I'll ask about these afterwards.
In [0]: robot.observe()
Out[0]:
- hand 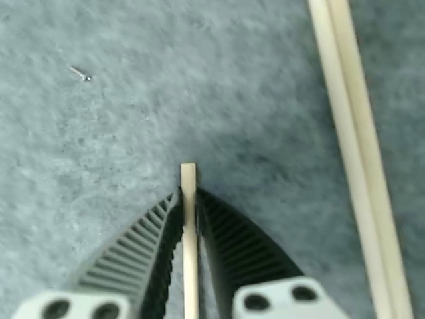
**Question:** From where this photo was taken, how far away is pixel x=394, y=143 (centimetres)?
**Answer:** 12.5

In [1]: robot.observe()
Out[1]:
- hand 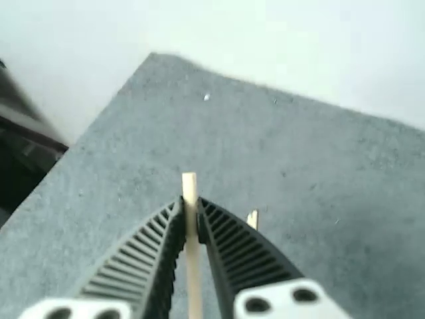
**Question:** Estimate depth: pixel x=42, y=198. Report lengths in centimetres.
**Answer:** 40.7

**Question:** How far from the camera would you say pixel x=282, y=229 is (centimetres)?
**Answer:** 36.1

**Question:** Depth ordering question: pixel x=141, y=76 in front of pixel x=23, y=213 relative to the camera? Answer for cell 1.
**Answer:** no

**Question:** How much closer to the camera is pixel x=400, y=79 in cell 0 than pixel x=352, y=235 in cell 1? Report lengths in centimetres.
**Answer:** 23.3

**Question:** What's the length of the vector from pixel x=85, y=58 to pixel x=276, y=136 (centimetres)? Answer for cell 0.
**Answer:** 8.8

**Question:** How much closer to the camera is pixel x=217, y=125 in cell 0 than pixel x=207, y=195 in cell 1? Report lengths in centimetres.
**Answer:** 25.9

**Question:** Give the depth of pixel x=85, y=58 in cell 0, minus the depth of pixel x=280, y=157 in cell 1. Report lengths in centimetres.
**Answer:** -27.9

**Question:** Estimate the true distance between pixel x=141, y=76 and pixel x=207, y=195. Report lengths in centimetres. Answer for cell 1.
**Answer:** 23.3

